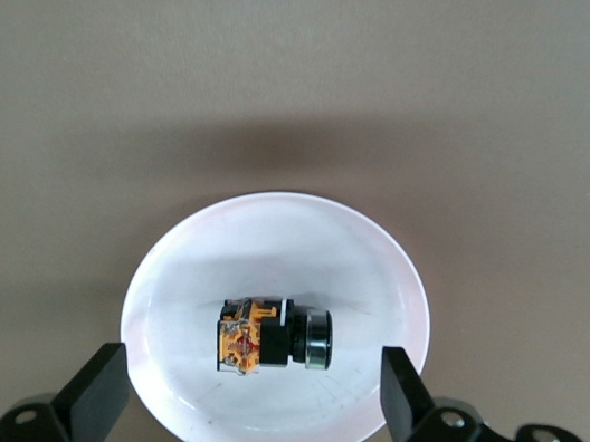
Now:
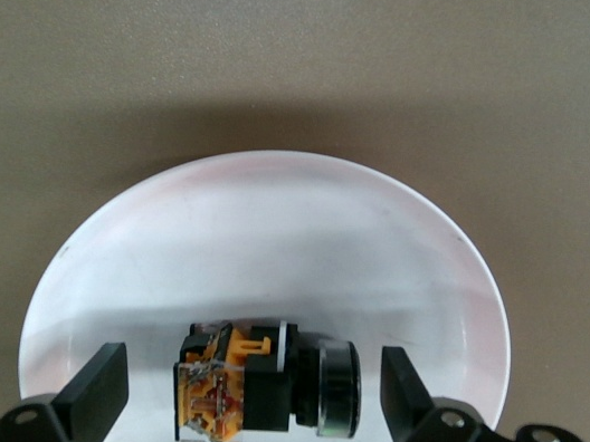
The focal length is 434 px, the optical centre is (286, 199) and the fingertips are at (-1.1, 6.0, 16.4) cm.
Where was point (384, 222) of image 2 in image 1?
[349, 234]
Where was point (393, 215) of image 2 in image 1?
[355, 229]
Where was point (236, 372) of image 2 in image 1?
[255, 326]
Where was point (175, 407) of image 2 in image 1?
[218, 348]
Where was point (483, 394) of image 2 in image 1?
[416, 346]
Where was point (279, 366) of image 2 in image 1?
[281, 323]
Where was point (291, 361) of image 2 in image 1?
[289, 319]
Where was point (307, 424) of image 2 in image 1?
[299, 361]
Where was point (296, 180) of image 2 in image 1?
[293, 208]
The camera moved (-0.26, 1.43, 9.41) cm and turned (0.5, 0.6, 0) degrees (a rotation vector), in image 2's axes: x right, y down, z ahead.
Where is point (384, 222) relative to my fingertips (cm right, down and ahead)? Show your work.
Same point in image 1: (349, 234)
Lens distortion: small
With the camera's turn undone = (349, 234) rotated by (-0.5, -0.6, 0) degrees = (344, 238)
Shift in x = 344 − 384 = -40 px
Pixels from centre = 344 − 286 = 58 px
Depth = (focal length × move right − pixels from centre × move ahead) / shift = (434 × (-0.26) − 58 × 9.41) / (-40) = (-112.84 − 545.78) / (-40) = -658.62 / (-40) = 16.5 cm
Right of the camera = (x − centre x) × depth / focal length = (384 − 286) × 16.5 / 434 = 3.7 cm
Down from the camera = (y − centre y) × depth / focal length = (222 − 199) × 16.5 / 434 = 0.9 cm
From the fingertips = (right, down, depth) − fingertips = (3.7, 0.9, 16.5) − (-1.1, 6.0, 16.4) = (4.8, -5.1, 0.1) cm
Is that point where the fingertips would close? no
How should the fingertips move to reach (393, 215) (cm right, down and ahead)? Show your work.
Same point in image 1: (355, 229)
Lens distortion: small
With the camera's turn undone = (355, 229) rotated by (-0.5, -0.6, 0) degrees = (350, 233)
Shift in x = 350 − 393 = -43 px
Pixels from centre = 350 − 286 = 64 px
Depth = (focal length × move right − pixels from centre × move ahead) / shift = (434 × (-0.26) − 64 × 9.41) / (-43) = (-112.84 − 602.24) / (-43) = -715.08 / (-43) = 16.6 cm
Right of the camera = (x − centre x) × depth / focal length = (393 − 286) × 16.6 / 434 = 4.1 cm
Down from the camera = (y − centre y) × depth / focal length = (215 − 199) × 16.6 / 434 = 0.6 cm
From the fingertips = (right, down, depth) − fingertips = (4.1, 0.6, 16.6) − (-1.1, 6.0, 16.4) = (5.2, -5.4, 0.2) cm
Is that point where the fingertips would close? no
